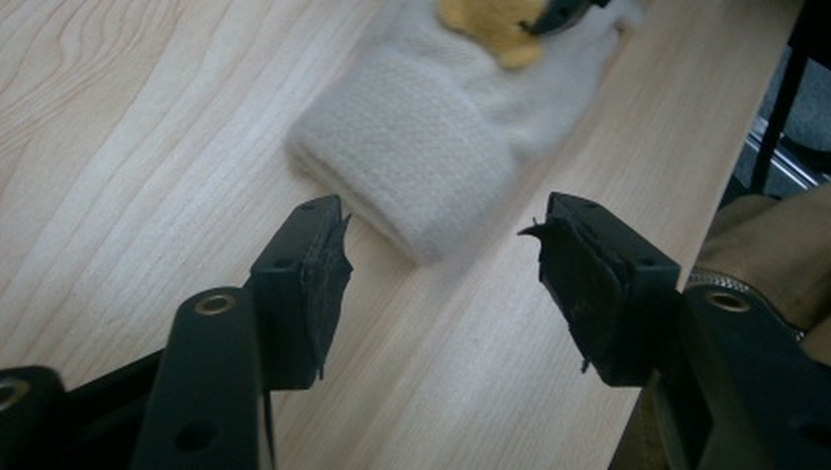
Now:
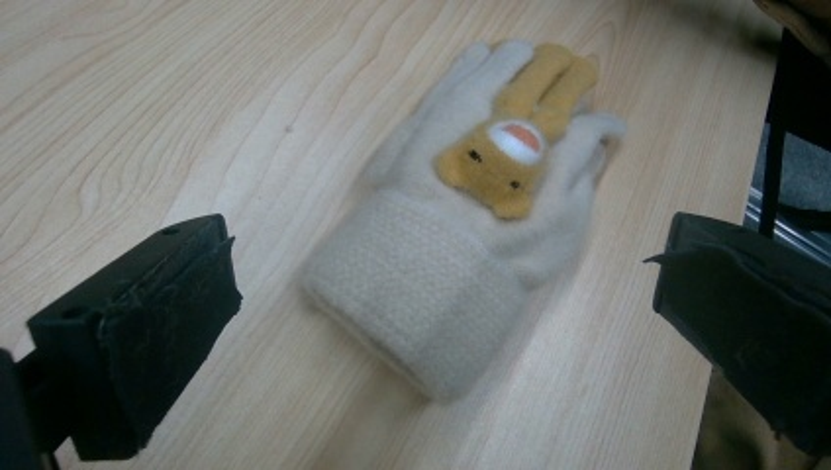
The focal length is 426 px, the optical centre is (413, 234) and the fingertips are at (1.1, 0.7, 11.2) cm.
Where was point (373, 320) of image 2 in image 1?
[358, 174]
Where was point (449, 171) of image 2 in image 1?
[451, 10]
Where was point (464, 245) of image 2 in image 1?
[457, 105]
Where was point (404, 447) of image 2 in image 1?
[387, 308]
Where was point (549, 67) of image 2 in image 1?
out of view
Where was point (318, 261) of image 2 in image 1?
[307, 115]
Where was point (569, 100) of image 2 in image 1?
out of view
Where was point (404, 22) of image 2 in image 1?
out of view
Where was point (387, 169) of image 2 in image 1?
[383, 30]
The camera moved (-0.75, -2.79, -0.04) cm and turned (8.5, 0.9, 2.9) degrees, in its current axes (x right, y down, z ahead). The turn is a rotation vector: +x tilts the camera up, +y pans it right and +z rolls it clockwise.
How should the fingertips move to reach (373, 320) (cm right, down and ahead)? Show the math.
Same point in image 1: (358, 174)
Lens distortion: small
Without the rotation = (358, 174) rotated by (-8.5, -0.9, -2.9) degrees = (350, 241)
Parallax in y = 241 − 320 = -79 px
Pixels from centre = 241 − 234 = 7 px
Depth = (focal length × move down − pixels from centre × move ahead) ÷ parallax = (426 × (-2.79) − 7 × (-0.04)) ÷ (-79) = (-1188.54 − (-0.28)) ÷ (-79) = -1188.26 ÷ (-79) = 15.0 cm
Right of the camera = (x − centre x) × depth ÷ focal length = (373 − 413) × 15.0 ÷ 426 = -1.4 cm
Down from the camera = (y − centre y) × depth ÷ focal length = (320 − 234) × 15.0 ÷ 426 = 3.0 cm
From the fingertips = (right, down, depth) − fingertips = (-1.4, 3.0, 15.0) − (1.1, 0.7, 11.2) = (-2.5, 2.3, 3.8) cm
If I closed now, would that point be between the fingertips? no
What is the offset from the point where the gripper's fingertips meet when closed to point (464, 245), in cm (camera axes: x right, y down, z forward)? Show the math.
Same point in image 1: (457, 105)
Lens distortion: small
Without the rotation = (457, 105) rotated by (-8.5, -0.9, -2.9) degrees = (444, 170)
Parallax in y = 170 − 245 = -75 px
Pixels from centre = 170 − 234 = -64 px
Depth = (focal length × move down − pixels from centre × move ahead) ÷ parallax = (426 × (-2.79) − (-64) × (-0.04)) ÷ (-75) = (-1188.54 − 2.56) ÷ (-75) = -1191.1 ÷ (-75) = 15.9 cm
Right of the camera = (x − centre x) × depth ÷ focal length = (464 − 413) × 15.9 ÷ 426 = 1.9 cm
Down from the camera = (y − centre y) × depth ÷ focal length = (245 − 234) × 15.9 ÷ 426 = 0.4 cm
From the fingertips = (right, down, depth) − fingertips = (1.9, 0.4, 15.9) − (1.1, 0.7, 11.2) = (0.8, -0.3, 4.7) cm
If I closed now, would that point be between the fingertips? no
